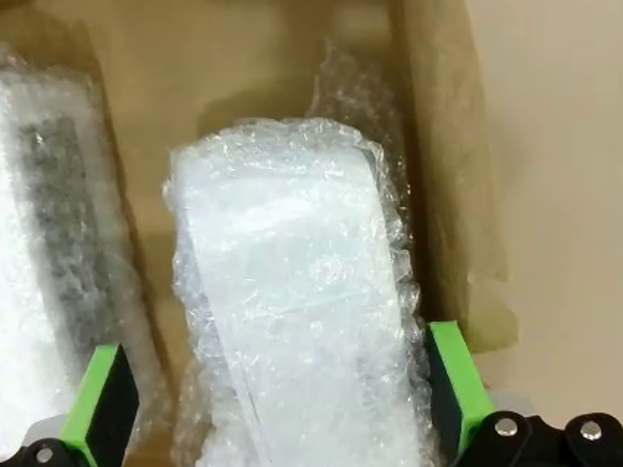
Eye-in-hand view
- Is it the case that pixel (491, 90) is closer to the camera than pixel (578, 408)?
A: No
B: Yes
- B: Yes
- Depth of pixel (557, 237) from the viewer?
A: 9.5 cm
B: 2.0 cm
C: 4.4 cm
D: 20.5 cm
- D: 20.5 cm
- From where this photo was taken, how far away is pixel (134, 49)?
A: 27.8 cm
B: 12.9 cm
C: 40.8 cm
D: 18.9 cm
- D: 18.9 cm
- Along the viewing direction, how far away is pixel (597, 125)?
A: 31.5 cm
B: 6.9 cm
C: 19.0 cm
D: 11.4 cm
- C: 19.0 cm
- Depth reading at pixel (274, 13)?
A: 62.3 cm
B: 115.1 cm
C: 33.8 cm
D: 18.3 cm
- D: 18.3 cm
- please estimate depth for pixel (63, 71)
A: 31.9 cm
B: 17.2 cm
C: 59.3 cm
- B: 17.2 cm
